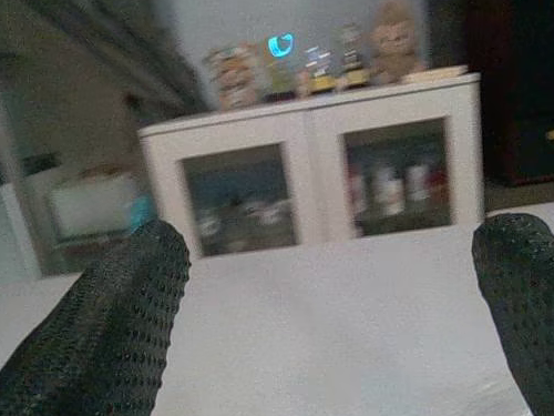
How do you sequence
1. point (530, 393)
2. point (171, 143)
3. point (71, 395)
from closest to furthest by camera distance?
point (71, 395), point (530, 393), point (171, 143)

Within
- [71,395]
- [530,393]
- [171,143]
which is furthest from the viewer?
[171,143]

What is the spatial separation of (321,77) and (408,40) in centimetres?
24.0

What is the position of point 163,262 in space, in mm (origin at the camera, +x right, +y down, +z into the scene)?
(-22, 11, 88)

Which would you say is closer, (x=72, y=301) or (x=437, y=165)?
(x=72, y=301)

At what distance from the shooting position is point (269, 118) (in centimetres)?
95.0

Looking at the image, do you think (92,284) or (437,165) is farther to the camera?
(437,165)

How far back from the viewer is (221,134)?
960mm

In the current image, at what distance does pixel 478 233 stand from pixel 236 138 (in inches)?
34.90

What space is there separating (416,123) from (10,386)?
0.98 meters

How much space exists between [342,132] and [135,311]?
3.009 ft

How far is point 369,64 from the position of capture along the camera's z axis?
1.19 metres

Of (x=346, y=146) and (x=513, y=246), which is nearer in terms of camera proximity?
(x=513, y=246)

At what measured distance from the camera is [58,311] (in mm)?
69

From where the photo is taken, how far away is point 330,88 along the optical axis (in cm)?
114.8

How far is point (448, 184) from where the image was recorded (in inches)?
39.41

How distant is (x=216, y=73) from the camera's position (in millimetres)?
1138

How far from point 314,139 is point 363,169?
15.1 centimetres

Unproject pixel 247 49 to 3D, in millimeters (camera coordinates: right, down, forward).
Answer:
(-73, -397, 1122)

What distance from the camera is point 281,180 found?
1.01 metres

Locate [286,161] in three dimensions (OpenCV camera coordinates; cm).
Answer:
(2.1, -10.1, 97.9)

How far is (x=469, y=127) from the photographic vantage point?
0.95 meters

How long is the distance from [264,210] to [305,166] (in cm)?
14.6
